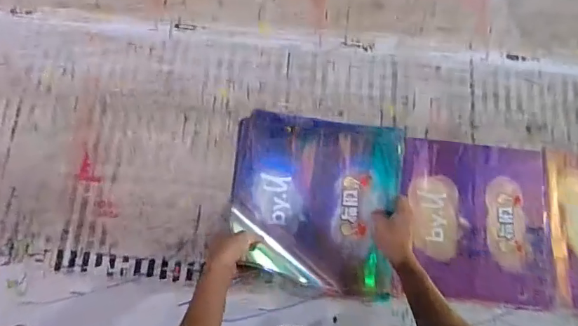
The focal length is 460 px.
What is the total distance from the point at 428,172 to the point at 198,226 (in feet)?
1.51

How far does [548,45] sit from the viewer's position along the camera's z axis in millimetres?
1037

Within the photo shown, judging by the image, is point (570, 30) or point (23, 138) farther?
point (570, 30)

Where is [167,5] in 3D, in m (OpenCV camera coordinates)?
(-0.260, -0.337, 0.991)

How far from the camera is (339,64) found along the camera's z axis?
981 millimetres

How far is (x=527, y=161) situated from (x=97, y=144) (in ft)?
2.83

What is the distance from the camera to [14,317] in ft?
2.71

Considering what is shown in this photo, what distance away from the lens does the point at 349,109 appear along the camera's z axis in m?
0.96

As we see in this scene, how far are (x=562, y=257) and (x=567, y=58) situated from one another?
0.44m

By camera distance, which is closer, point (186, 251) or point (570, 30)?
point (186, 251)

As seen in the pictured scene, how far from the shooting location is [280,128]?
94.4 cm

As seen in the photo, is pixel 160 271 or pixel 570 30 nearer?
pixel 160 271

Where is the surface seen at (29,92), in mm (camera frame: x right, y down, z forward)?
(-528, -144, 945)

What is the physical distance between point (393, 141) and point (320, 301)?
336 mm

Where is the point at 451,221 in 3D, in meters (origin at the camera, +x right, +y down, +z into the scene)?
(0.319, 0.115, 0.912)

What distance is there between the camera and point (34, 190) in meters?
0.89

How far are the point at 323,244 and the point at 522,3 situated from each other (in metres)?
0.72

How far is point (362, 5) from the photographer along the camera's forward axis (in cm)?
102.0

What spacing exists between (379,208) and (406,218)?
54 mm

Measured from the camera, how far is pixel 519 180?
933 millimetres

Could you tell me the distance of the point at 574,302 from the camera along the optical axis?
899mm
